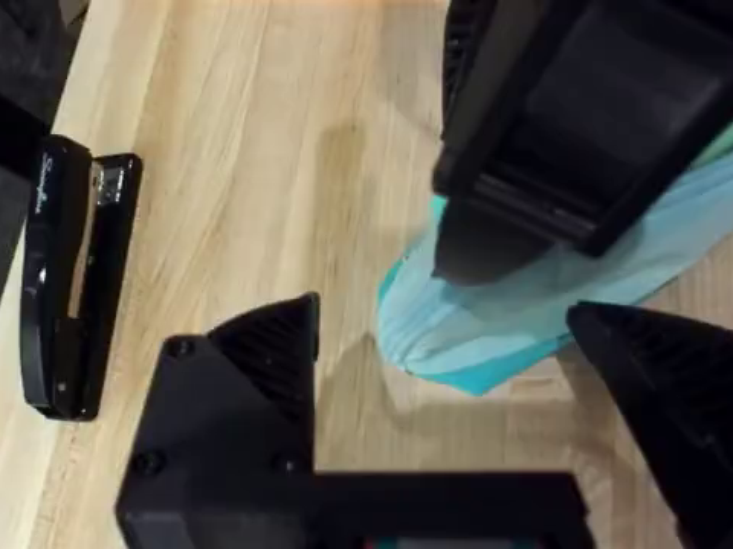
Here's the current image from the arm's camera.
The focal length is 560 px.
Input: what is distance of the black stapler located at 72,275 to the camera
Output: 35.3cm
Input: 4cm of clearance, enough for the black stapler located at 72,275? Reply YES or NO.
Output: NO
Input: Can you estimate how long the black stapler located at 72,275 is?
Output: 16.9cm
